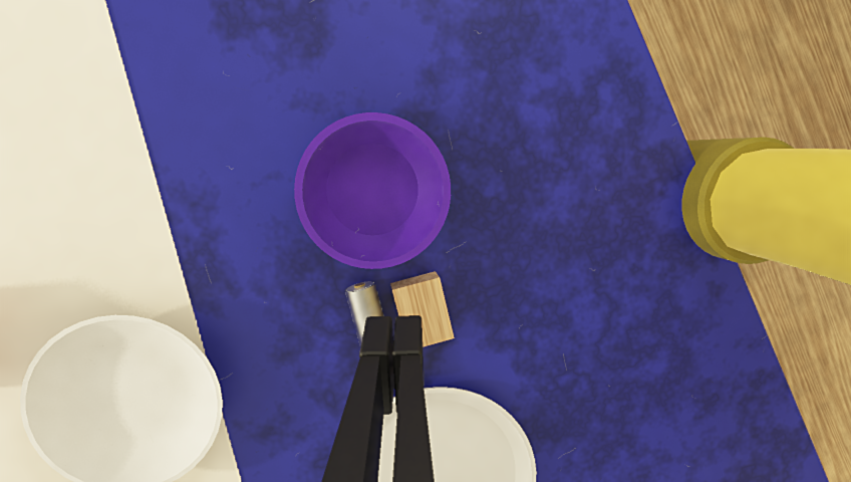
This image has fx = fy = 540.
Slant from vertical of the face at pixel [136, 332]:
53 degrees
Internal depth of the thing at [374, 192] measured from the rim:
2.3 centimetres
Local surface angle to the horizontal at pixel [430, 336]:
0 degrees
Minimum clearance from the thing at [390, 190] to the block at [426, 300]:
1.7 centimetres
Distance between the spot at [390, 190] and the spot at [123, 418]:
23.4 centimetres
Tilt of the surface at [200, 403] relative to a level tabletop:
34 degrees
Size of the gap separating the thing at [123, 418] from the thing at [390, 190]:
9.8 centimetres
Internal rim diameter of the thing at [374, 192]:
8.8 centimetres
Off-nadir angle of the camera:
12 degrees
